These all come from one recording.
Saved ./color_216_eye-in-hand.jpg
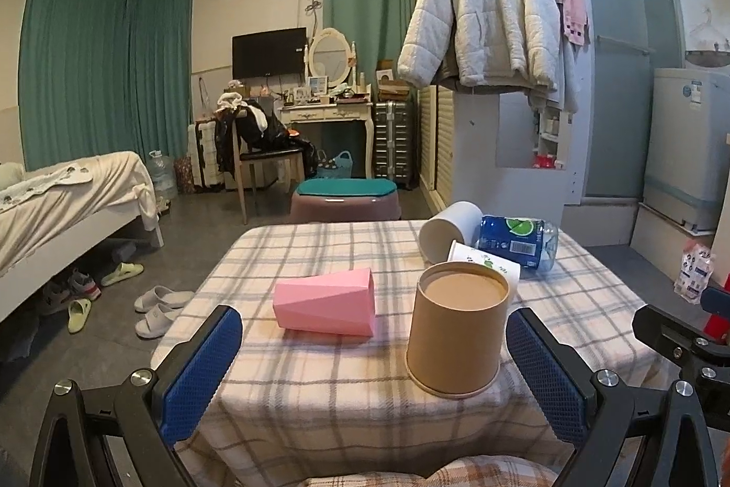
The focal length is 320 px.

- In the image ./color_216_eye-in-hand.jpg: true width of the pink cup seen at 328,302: 6 cm.
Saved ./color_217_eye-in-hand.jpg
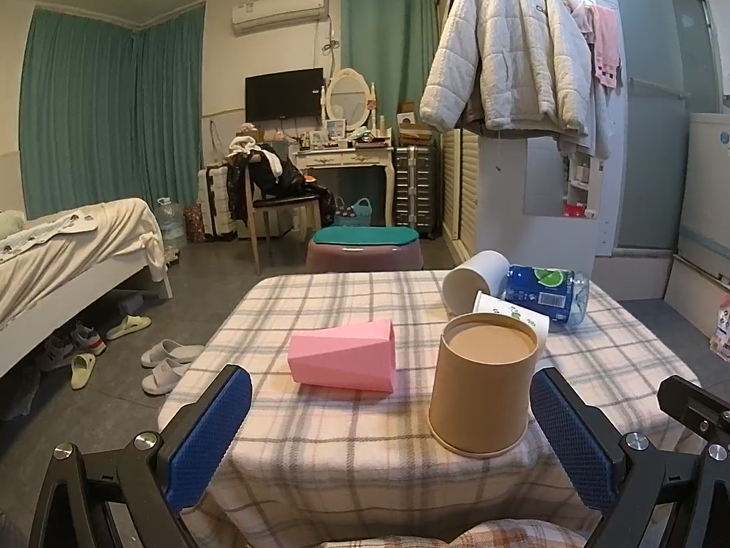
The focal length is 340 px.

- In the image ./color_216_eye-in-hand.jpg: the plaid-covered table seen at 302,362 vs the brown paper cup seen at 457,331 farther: The plaid-covered table.
